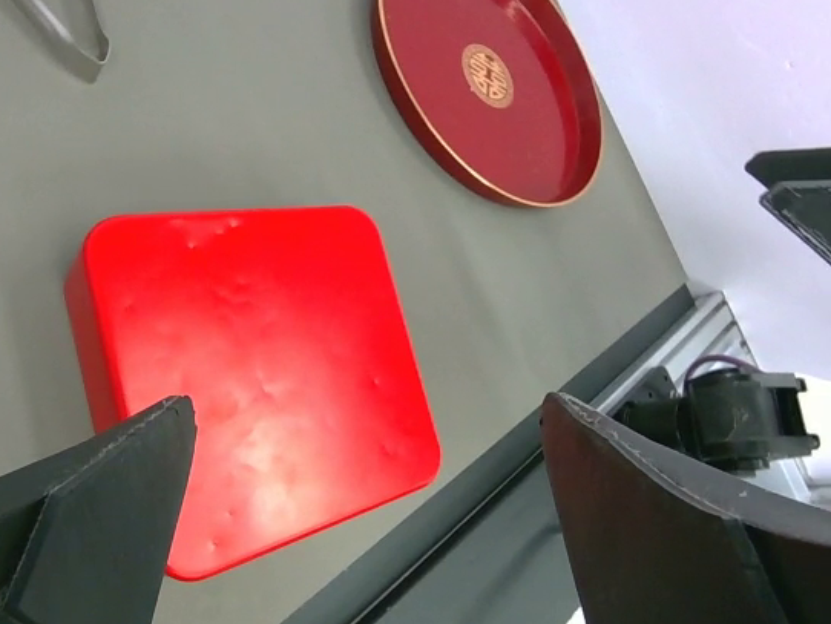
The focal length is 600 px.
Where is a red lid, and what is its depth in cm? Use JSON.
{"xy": [259, 315], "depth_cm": 32.6}
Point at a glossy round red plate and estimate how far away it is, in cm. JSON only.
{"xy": [485, 71], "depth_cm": 60.3}
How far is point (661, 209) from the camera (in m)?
0.779
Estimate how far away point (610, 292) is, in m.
0.642
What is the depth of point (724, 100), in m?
0.687
